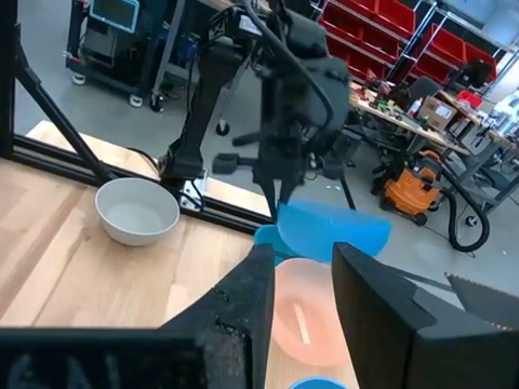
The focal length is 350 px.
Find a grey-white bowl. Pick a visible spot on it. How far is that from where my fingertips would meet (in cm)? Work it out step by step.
Where the fingertips would meet: at (301, 256), depth ≈ 10.9 cm
Grey-white bowl: at (137, 206), depth ≈ 80.0 cm
Ahead = object depth - fingertip depth = 80.0 - 10.9 = 69.1 cm
Right of the fingertips ≈ -30.7 cm
Down from the fingertips ≈ 0.4 cm
Distance = √(ahead² + right² + down²) = √(69.1² + (-30.7)² + 0.4²) = 75.6 cm
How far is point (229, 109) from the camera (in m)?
3.660
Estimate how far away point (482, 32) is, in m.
4.639
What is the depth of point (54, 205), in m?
0.715
